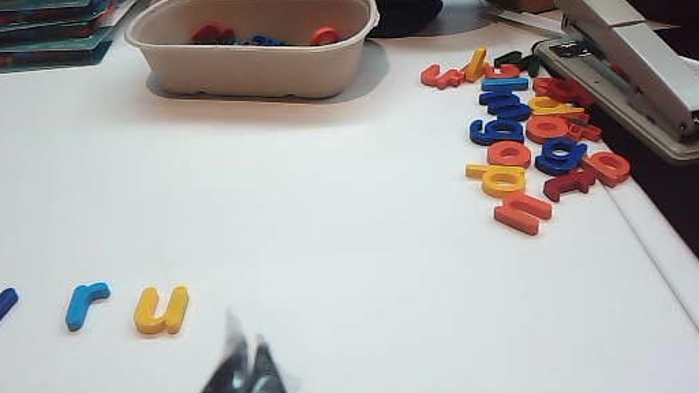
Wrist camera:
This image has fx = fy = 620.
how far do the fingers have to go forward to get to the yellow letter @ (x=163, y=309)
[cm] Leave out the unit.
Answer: 14.2
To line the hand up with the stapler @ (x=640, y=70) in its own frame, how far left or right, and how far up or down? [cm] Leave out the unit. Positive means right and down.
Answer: 20.2, 9.0
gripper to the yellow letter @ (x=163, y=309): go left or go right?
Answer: left
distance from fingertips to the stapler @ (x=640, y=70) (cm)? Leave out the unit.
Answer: 35.2
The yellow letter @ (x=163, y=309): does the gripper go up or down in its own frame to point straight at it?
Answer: down
